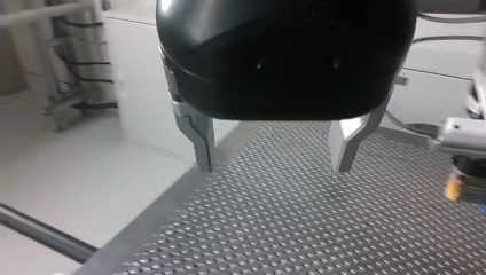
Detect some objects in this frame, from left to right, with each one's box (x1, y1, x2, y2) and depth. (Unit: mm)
black metal rail: [0, 204, 97, 264]; 518 mm
white cabinet: [104, 1, 237, 162]; 1782 mm

